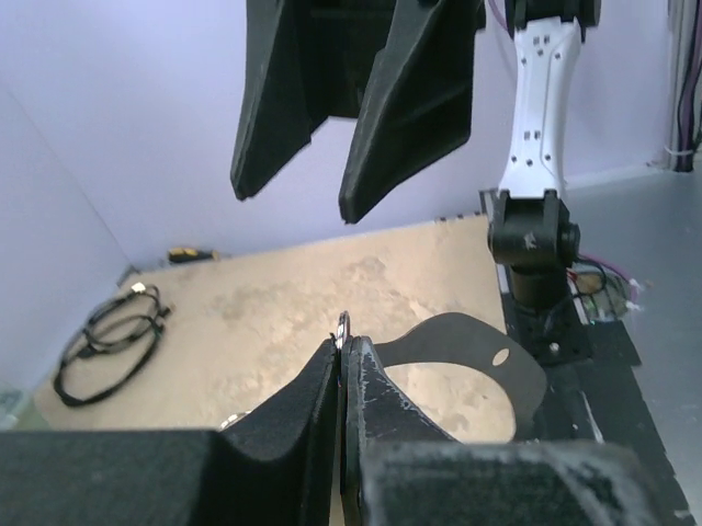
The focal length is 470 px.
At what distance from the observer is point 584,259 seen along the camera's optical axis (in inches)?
23.24

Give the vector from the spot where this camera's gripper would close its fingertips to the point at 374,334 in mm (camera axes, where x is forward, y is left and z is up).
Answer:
(465, -32, -68)

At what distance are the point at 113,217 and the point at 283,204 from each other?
36.0 centimetres

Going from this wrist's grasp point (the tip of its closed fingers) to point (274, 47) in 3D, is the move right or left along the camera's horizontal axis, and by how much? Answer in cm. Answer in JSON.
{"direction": "left", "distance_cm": 2.8}

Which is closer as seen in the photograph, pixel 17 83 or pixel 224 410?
pixel 224 410

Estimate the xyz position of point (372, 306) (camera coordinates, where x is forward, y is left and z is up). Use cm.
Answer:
(66.2, -3.1, -6.1)

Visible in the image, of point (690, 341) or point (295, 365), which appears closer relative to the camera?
point (690, 341)

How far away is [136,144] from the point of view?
850 mm

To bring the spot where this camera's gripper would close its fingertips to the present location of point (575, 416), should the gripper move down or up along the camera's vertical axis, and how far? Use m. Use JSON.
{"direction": "down", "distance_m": 0.120}

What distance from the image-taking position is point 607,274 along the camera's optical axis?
1.827 ft

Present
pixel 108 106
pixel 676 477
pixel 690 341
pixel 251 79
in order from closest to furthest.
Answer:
pixel 251 79, pixel 676 477, pixel 690 341, pixel 108 106

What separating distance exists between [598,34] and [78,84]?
0.808 meters

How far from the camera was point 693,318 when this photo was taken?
0.475 metres

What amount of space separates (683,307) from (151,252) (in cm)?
93.2

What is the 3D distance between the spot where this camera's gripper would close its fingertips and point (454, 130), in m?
0.107

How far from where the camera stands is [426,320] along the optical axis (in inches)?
23.21

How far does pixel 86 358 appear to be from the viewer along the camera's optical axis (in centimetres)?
76.5

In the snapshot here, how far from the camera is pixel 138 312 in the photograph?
825 mm

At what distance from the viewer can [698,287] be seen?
504mm

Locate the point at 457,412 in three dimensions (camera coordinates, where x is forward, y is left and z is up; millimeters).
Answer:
(481, -111, -155)

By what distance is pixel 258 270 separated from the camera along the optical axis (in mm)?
834

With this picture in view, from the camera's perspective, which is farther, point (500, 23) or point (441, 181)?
point (441, 181)

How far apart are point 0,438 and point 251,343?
658mm

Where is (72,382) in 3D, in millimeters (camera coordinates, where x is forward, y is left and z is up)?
(724, 418, -181)

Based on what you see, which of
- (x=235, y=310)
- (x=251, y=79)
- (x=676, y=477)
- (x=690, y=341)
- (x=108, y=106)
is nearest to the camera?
(x=251, y=79)

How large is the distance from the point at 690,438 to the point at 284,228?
70.6cm

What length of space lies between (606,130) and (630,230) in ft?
0.609
